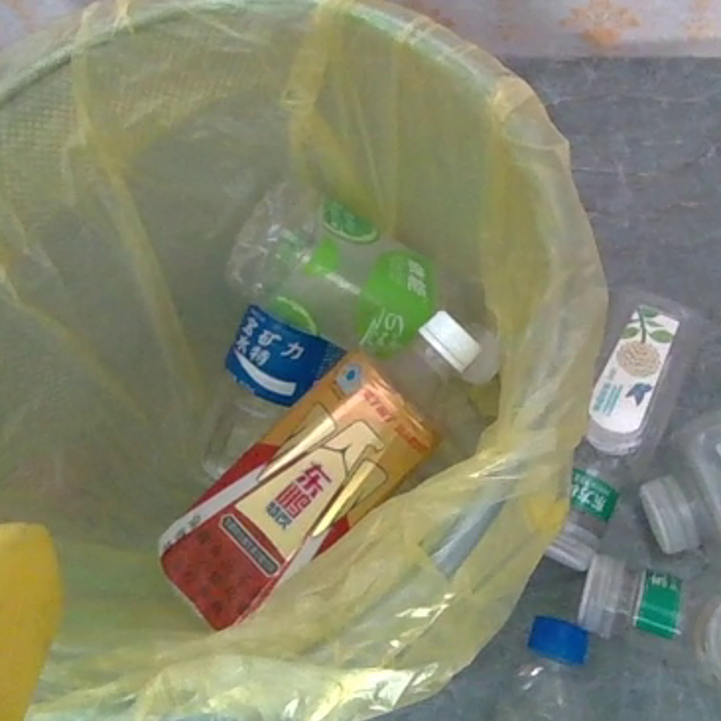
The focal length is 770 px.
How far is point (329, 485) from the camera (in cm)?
35.5
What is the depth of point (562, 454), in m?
0.206
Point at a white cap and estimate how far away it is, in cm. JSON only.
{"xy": [442, 329], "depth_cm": 37.8}
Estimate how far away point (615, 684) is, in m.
0.423
